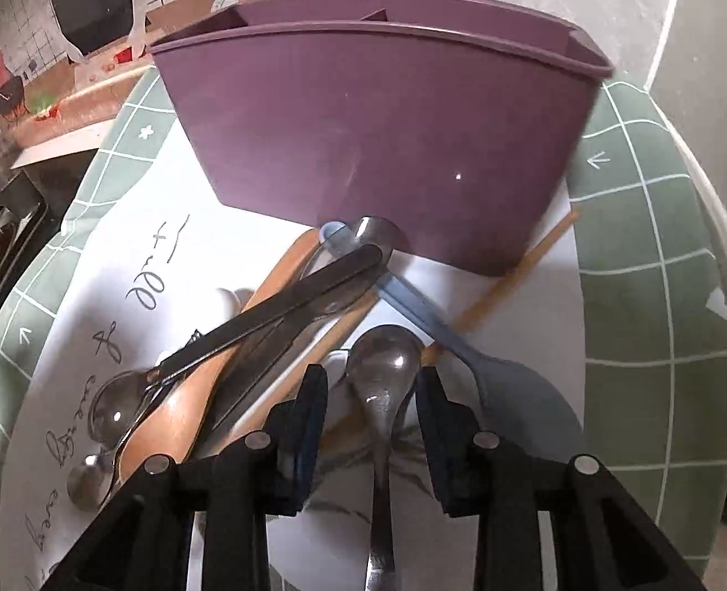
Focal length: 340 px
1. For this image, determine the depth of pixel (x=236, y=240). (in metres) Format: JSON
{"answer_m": 0.172}
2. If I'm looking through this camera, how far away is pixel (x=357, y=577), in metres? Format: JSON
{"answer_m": 0.092}
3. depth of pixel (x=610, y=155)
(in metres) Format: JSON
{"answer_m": 0.152}
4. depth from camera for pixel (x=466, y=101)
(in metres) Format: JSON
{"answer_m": 0.086}
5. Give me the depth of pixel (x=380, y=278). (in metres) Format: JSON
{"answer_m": 0.147}
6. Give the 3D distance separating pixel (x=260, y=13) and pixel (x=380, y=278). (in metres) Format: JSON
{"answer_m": 0.167}
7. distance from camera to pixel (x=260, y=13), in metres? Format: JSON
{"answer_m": 0.139}
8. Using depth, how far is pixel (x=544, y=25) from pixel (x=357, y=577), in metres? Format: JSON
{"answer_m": 0.235}
